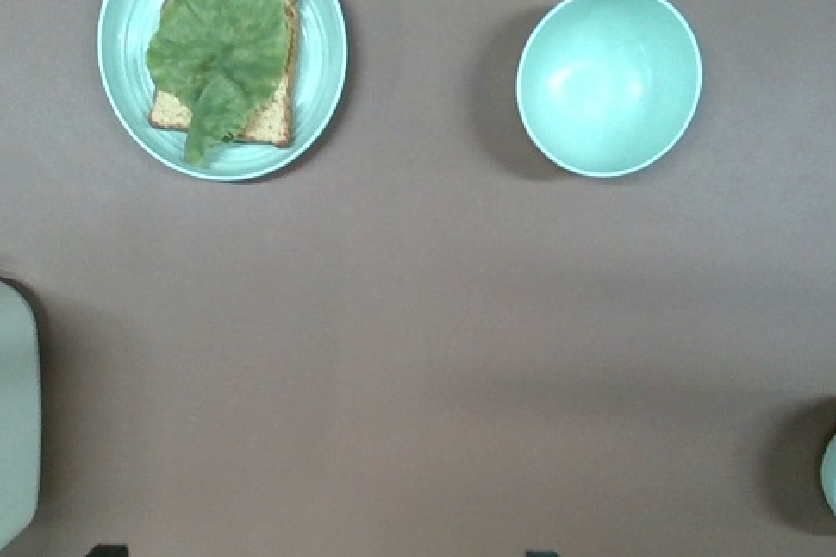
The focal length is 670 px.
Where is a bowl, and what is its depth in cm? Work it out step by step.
Position in the image: (611, 61)
Edges: (517, 81), (700, 81)
Apparent span = 700 − 517 = 183 px
Real span ≈ 13.3 cm
Distance = focal length × real span ÷ apparent span = 670 × 13.3 ÷ 183 = 48.7 cm
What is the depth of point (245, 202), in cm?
57.4
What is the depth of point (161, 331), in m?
0.601
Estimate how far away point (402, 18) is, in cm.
53.7
